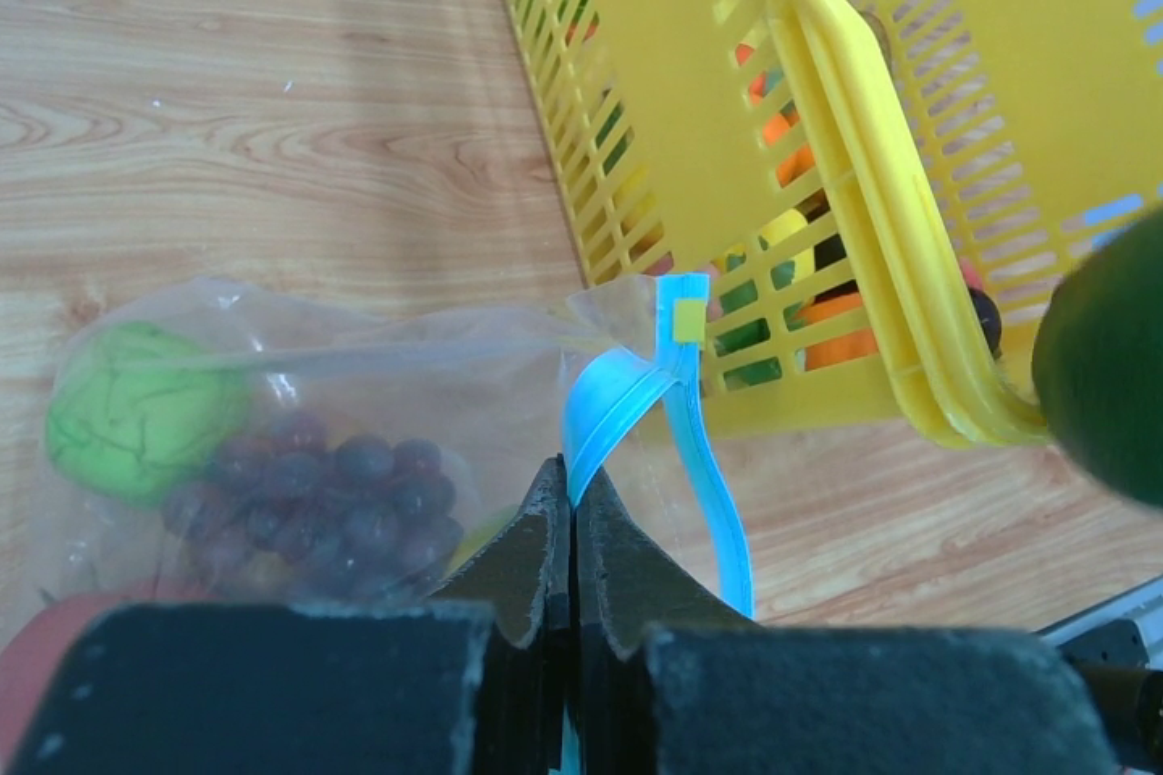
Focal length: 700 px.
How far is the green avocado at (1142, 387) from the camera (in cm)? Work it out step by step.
Real size ≈ 5.4 cm
Endpoints: (1142, 217), (1142, 501)
Size in the image = 501 - 217 = 284 px
Distance from the camera = focal length * real size / size in the image = 700 * 5.4 / 284 = 13.3 cm
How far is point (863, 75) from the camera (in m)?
0.183
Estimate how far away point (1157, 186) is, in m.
0.370
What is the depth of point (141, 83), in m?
0.342
